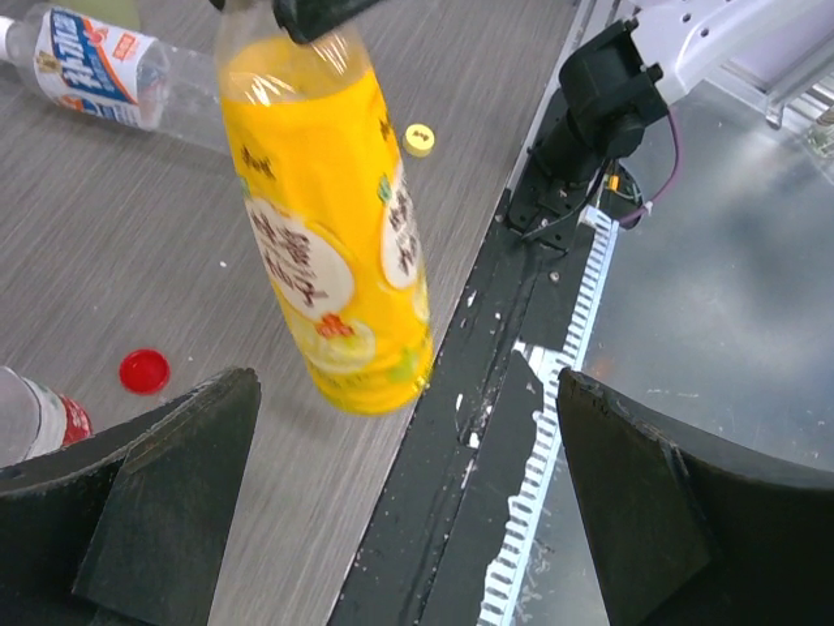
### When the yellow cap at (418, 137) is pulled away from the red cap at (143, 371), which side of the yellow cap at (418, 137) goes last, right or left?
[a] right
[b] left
b

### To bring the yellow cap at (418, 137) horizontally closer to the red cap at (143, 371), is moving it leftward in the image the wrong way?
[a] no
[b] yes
a

